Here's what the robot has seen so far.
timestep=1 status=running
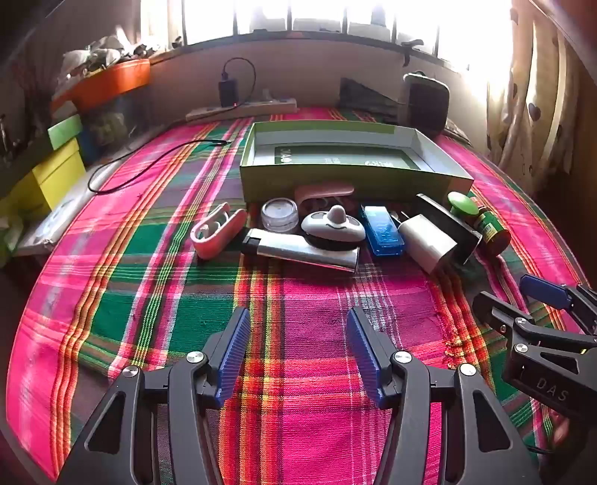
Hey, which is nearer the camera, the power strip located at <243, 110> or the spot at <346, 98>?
power strip located at <243, 110>

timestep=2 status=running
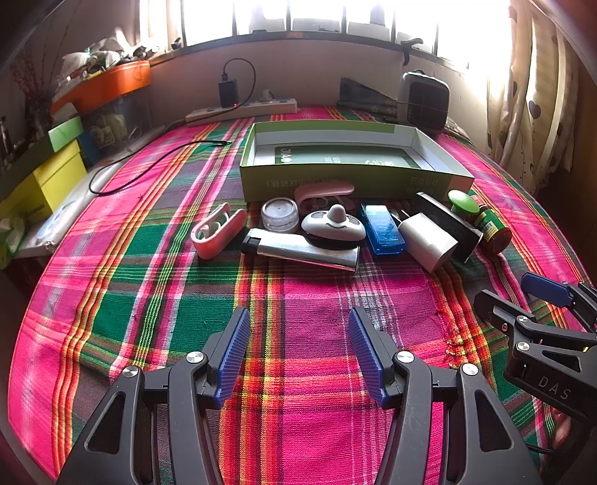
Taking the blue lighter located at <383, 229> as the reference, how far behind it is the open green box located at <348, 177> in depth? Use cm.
2.9

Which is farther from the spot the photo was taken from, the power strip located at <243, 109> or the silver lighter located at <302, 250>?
power strip

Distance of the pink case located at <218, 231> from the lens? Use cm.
15.1

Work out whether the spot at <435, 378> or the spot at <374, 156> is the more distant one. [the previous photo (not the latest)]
spot at <374, 156>

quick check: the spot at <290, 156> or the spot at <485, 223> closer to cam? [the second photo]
spot at <485, 223>

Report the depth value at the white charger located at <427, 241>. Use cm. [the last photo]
14.0

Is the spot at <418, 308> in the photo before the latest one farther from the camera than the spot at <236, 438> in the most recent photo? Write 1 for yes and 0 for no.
1

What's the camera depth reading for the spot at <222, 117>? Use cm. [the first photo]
42.8

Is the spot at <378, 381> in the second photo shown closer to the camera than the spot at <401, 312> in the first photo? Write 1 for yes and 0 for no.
1

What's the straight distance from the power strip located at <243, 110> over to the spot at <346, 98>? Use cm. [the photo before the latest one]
27.4

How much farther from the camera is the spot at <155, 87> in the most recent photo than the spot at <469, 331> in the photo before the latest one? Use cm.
30.3

